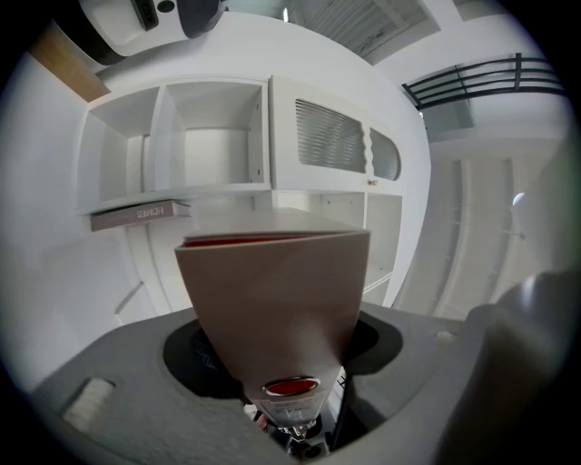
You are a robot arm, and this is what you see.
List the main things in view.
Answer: A pale box with a red-centred oval emblem, a grey gripper, white shelving with a glass-panelled door, a flat item with lettering on its edge, and a black railing.
how far between the flat box at pixel (x=277, y=296) and the spot at pixel (x=165, y=268)
(in cm) Return JSON.
Answer: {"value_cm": 61.7}
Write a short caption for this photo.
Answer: Gripper holding a box near white shelves
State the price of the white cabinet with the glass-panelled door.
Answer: Can't tell from the photo
